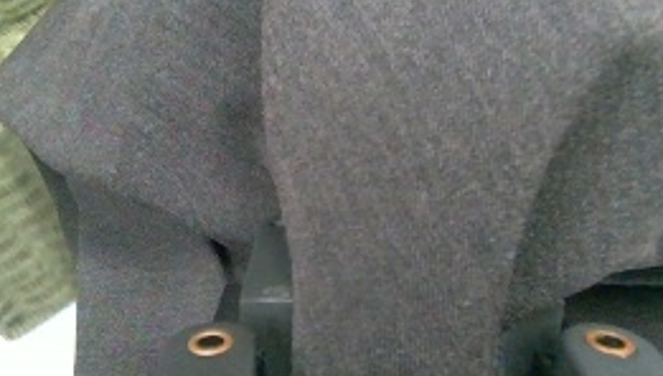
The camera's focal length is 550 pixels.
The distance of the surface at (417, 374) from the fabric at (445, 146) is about 30 mm.
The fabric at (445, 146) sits 72 mm from the camera.
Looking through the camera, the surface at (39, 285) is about 272 mm away.
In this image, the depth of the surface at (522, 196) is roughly 71 mm.
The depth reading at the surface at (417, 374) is 71 mm.
